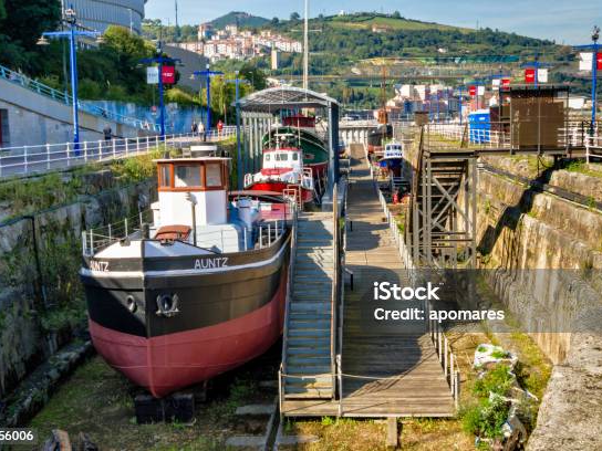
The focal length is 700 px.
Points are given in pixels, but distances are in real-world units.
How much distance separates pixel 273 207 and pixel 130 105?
34.0 m

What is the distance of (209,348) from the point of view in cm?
1458

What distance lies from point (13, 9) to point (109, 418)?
3882 centimetres

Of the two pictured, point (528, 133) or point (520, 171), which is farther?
point (520, 171)

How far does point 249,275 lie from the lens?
50.3ft

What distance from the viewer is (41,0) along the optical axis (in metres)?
45.7

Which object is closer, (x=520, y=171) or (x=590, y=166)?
(x=590, y=166)

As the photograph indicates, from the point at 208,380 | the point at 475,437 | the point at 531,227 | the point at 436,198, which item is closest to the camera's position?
the point at 475,437

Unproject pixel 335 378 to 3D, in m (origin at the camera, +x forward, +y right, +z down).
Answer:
(14.09, 0.70, 3.08)

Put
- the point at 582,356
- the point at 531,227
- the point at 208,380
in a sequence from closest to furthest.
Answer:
the point at 582,356, the point at 208,380, the point at 531,227

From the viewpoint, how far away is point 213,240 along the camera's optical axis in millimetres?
17090

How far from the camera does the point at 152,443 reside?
1318 centimetres

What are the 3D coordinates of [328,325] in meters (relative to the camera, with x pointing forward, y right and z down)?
(15.81, 0.61, 2.26)

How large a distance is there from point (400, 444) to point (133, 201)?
1691cm

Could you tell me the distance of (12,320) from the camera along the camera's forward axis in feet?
49.3

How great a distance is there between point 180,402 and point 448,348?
583 cm

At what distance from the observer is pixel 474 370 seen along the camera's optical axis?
14693 mm

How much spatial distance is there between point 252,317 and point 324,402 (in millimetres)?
3054

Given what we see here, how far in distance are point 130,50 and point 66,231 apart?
156 ft

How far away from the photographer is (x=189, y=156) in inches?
702

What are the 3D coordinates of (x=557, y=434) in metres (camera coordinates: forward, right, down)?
(5.57, 2.04, 1.67)

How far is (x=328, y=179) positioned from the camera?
125ft

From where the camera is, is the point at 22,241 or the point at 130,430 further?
the point at 22,241
